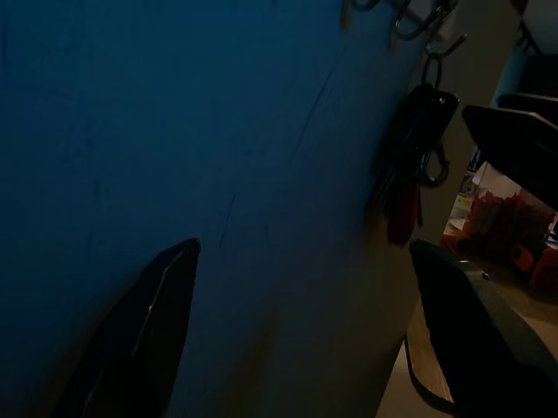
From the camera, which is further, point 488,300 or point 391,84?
point 391,84

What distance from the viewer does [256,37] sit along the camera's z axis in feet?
0.386

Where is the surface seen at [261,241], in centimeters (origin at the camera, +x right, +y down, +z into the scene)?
(-0.9, 1.5, 15.9)

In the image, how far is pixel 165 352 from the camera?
0.255 feet

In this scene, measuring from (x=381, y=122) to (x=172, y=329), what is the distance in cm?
17.4

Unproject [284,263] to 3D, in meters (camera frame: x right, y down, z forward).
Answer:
(0.001, 0.028, 0.180)

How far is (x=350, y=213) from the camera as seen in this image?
219mm

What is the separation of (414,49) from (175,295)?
19.8 centimetres

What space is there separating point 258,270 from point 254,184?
0.144 ft

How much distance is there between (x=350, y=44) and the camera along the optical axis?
162mm

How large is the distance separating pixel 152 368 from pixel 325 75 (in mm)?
132

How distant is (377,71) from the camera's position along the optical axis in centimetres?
18.8

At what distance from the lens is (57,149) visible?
83mm

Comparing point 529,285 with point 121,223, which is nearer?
point 121,223

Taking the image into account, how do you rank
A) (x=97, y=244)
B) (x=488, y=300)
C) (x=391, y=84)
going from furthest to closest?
(x=391, y=84), (x=97, y=244), (x=488, y=300)

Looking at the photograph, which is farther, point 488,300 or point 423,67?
point 423,67

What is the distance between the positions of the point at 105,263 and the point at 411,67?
0.653 feet

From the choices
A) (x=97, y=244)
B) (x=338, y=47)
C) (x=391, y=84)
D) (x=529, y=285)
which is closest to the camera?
(x=97, y=244)

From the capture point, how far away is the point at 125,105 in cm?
9.1

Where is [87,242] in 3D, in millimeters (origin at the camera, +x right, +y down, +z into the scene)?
(-52, 9, 94)

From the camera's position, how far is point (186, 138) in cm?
10.8

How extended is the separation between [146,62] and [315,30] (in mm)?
75

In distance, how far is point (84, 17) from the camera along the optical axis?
7.9 cm
